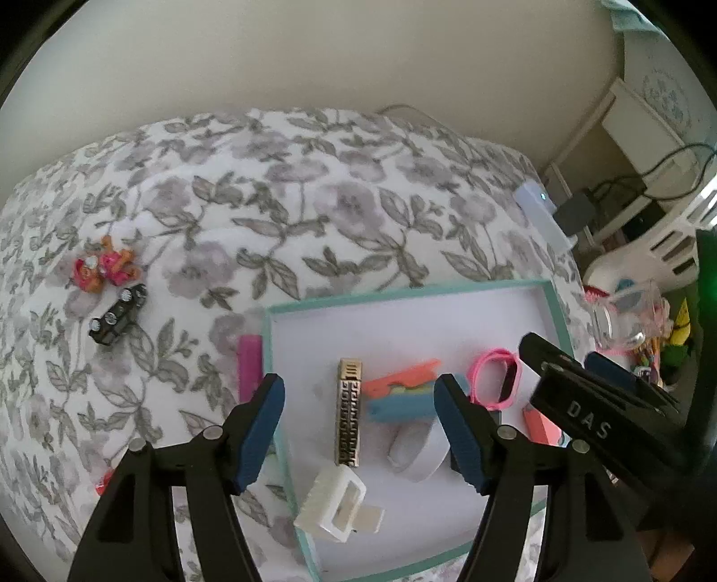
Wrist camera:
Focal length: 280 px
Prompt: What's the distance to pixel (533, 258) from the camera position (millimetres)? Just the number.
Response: 294

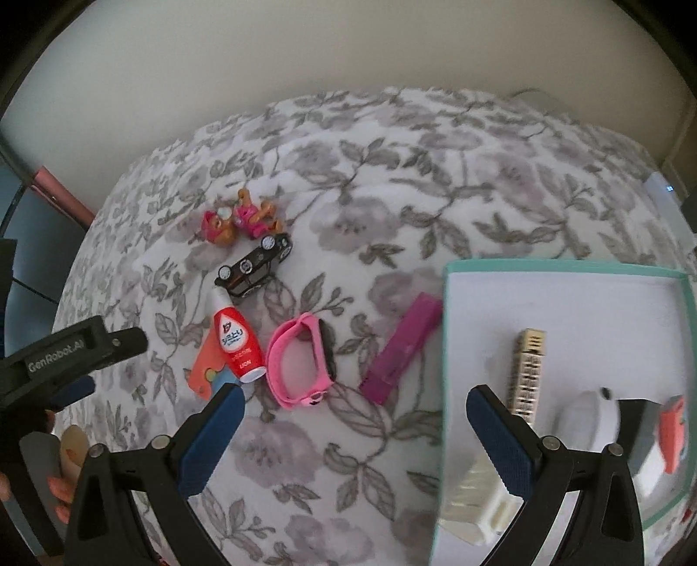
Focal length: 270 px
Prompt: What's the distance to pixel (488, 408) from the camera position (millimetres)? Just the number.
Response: 84

